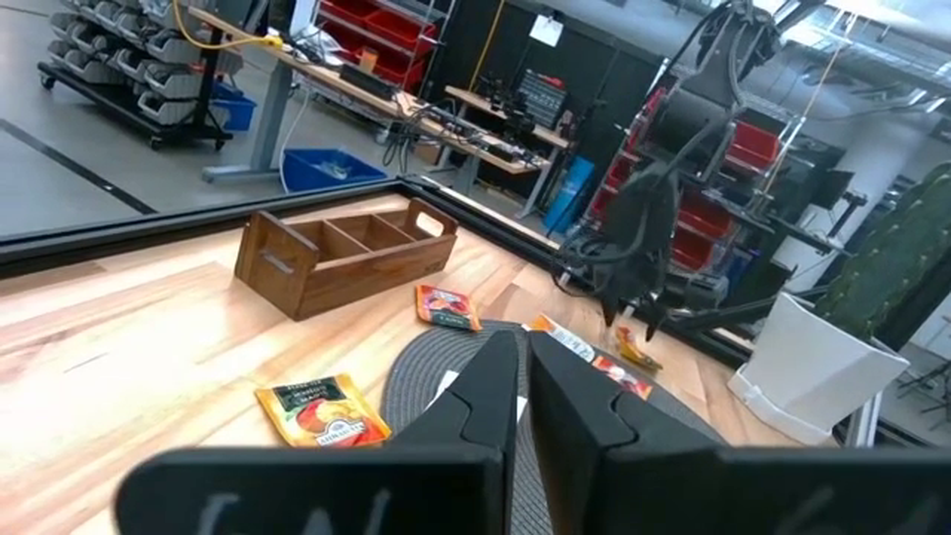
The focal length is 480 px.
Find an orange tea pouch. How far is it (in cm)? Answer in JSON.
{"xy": [443, 306], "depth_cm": 50.0}
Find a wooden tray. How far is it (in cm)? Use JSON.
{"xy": [318, 265], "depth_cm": 38.3}
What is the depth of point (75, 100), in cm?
279.3
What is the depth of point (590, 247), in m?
0.563
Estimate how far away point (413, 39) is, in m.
4.701
